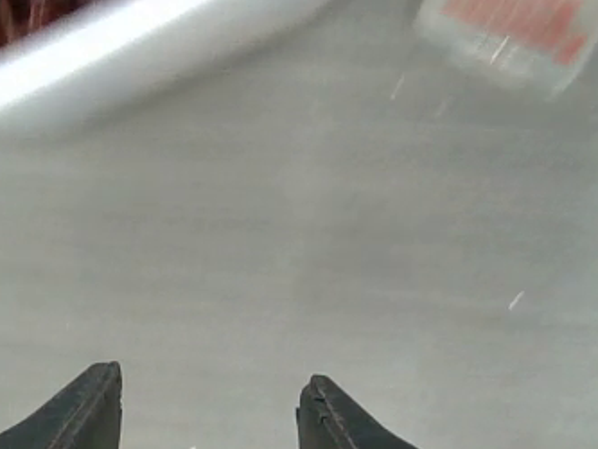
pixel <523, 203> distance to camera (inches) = 12.6
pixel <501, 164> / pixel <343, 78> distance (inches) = 3.1
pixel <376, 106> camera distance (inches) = 13.0
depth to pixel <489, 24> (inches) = 11.7
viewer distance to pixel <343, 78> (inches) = 13.1
